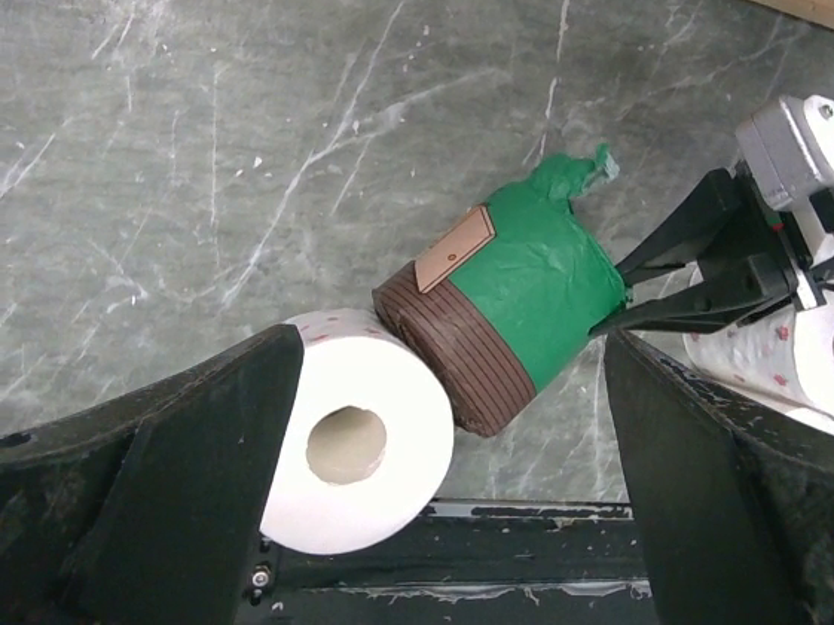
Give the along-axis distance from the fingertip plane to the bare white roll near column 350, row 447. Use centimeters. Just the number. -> 4.3
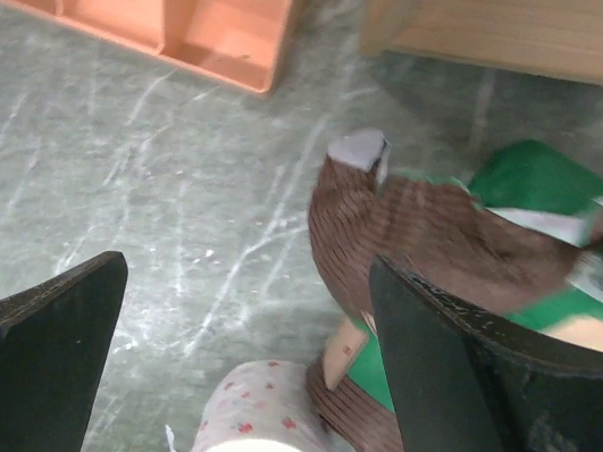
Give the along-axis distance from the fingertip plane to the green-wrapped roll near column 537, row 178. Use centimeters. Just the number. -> 9.9
